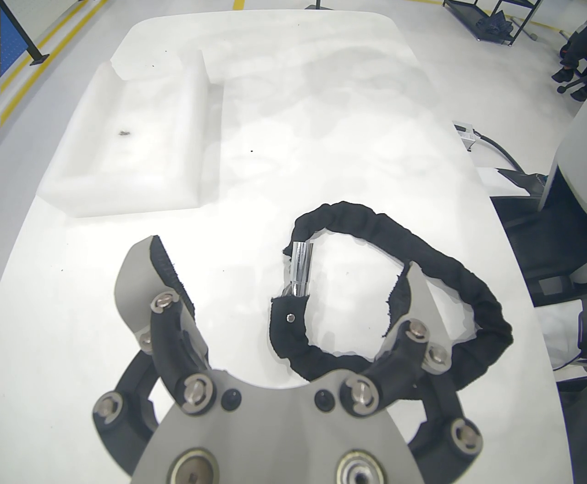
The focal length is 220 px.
### camera to the worktop located at (321,114) distance pls
In centimetres, please.
Somewhere near 32.6 cm.

### Let me know the depth of the surface at (450,220). In centimetres, please.
25.1 cm or so.

### What's the distance to the cylinder located at (301,267) from the camera position (centimetres)?
It's roughly 19.0 cm from the lens.

### Identify the one closer to the camera: the surface at (235,392) or the lock located at (457,285).
It looks like the surface at (235,392) is nearer.

